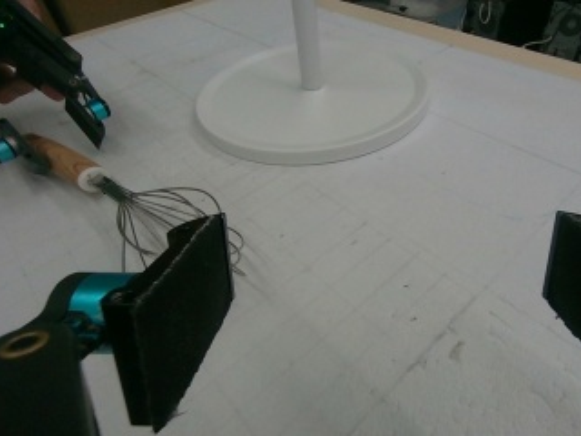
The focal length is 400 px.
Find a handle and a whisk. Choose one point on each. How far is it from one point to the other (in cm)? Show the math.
Handle: pixel (73, 166), depth ~ 27.1 cm
Whisk: pixel (155, 209), depth ~ 26.4 cm
Difference in the image plane ~ 6.8 cm
Depth difference = 27.1 - 26.4 = 0.7 cm
Distance = sqrt(difference in the image plane**2 + depth difference**2) = sqrt(6.8**2 + 0.7**2) = 6.8 cm
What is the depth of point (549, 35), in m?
1.503
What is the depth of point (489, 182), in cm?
26.3
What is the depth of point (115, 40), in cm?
50.6
